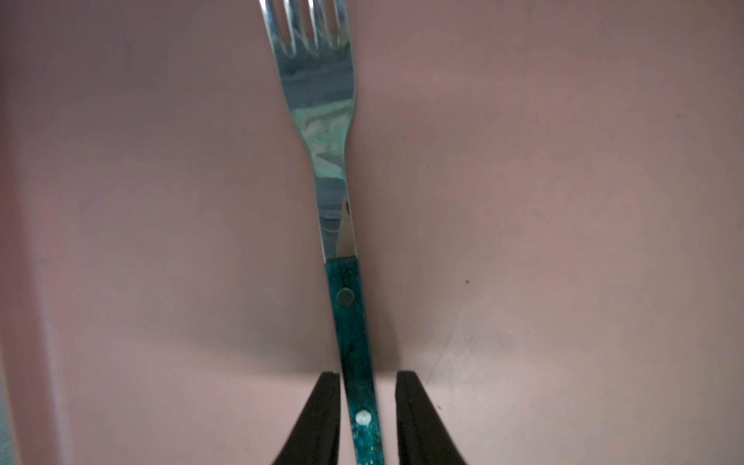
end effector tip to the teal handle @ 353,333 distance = 1.7 centimeters
